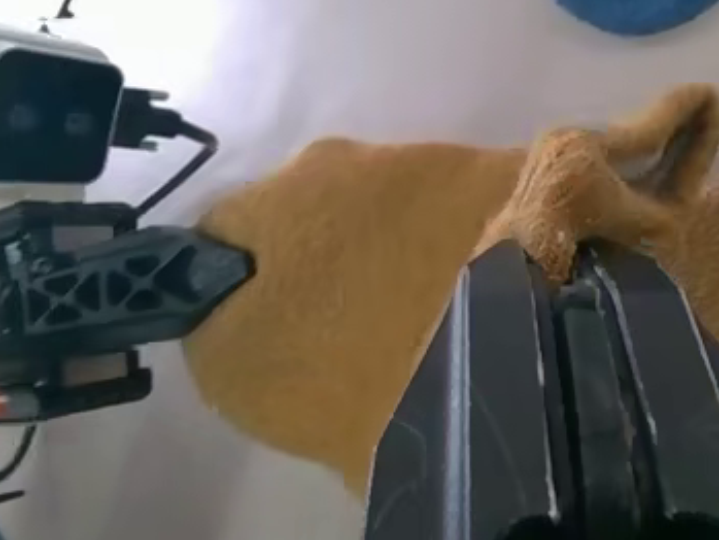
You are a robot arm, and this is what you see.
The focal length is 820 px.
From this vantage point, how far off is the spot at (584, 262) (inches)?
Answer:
3.4
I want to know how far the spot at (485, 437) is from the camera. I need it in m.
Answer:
0.061
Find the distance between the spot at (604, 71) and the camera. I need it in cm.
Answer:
22.0
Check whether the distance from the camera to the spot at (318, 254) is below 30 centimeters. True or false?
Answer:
true
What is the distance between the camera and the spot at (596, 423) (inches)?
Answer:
2.5
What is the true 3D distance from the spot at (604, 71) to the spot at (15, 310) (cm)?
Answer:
17.2
